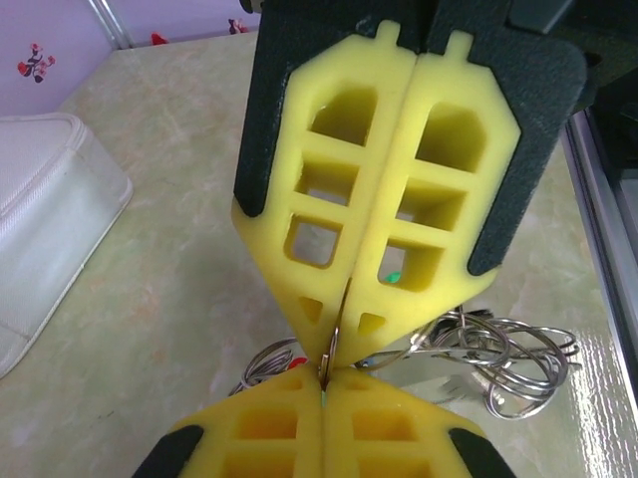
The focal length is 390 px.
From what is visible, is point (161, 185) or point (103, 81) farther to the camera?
point (103, 81)

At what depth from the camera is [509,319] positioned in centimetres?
25.0

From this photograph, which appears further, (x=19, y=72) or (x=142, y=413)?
(x=19, y=72)

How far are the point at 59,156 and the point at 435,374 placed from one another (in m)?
0.36

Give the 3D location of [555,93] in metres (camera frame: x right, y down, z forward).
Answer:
(0.037, -0.023, 0.061)

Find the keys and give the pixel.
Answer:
(498, 354)

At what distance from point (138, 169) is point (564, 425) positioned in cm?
47.6

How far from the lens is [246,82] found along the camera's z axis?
550mm

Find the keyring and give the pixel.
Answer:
(332, 351)

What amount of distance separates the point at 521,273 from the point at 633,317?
0.07 meters

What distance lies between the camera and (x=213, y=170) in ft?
1.43

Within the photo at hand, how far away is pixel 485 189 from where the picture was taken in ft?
0.22

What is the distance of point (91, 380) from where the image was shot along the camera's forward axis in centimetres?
30.1

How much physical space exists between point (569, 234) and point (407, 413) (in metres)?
0.28

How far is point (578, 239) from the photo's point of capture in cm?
28.9

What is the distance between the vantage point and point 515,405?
0.23m

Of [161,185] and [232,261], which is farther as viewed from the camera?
[161,185]

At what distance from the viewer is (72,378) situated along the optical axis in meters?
0.31

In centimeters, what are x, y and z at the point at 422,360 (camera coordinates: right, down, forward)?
(6.6, 7.8, 24.8)
